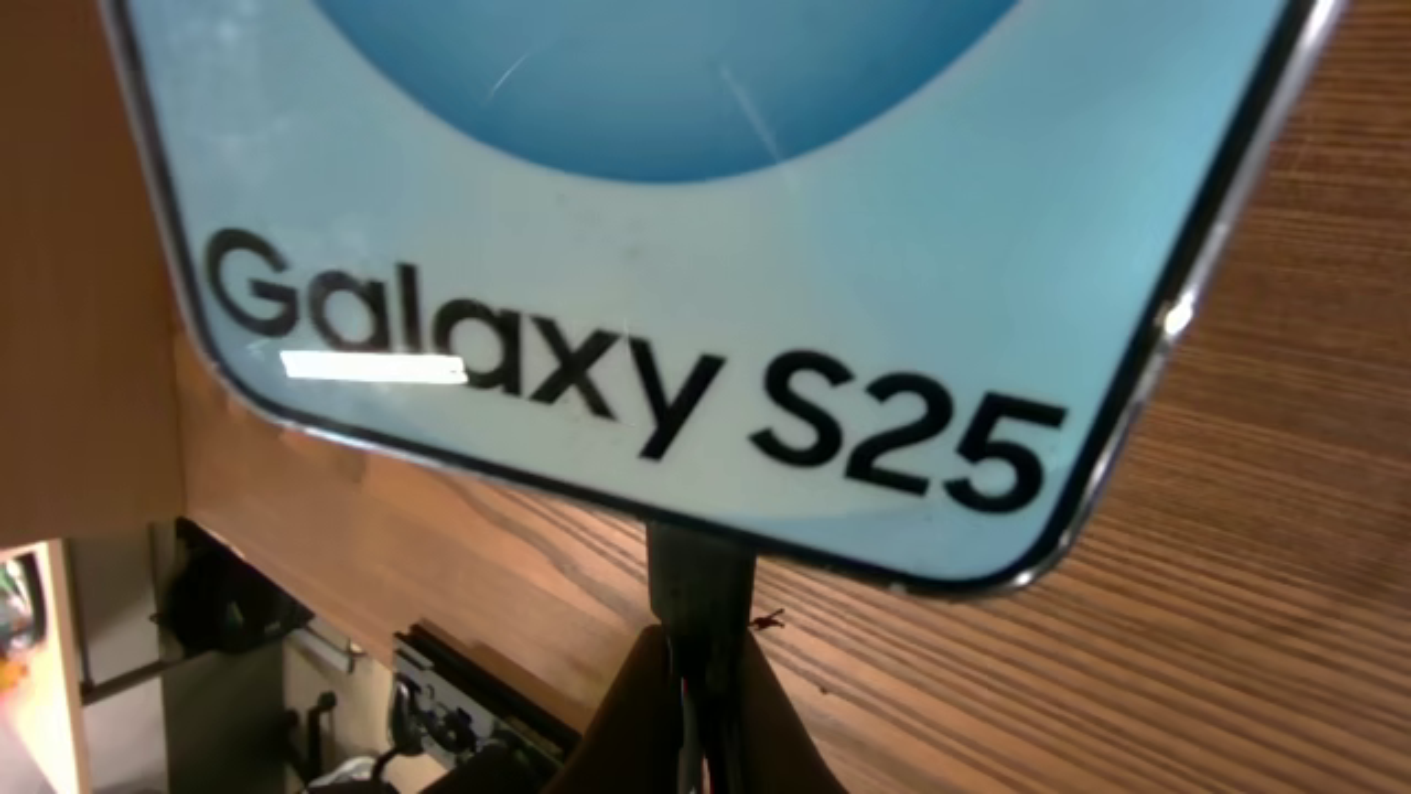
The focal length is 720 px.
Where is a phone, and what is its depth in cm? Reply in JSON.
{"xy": [733, 265], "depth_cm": 4.4}
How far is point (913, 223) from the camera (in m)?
0.04
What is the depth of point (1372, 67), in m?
0.20
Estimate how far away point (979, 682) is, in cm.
28.4
